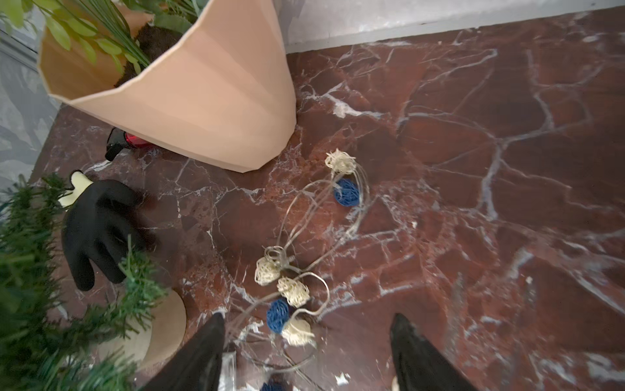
As seen in the frame, should the potted plant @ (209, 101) be carried up or down to reach the blue ball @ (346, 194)? -> Down
If the glove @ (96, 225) moves right, does it get farther from the gripper? -> No
To bring the blue ball to the glove, should the robot move it toward the left or the right side of the image? -> Left
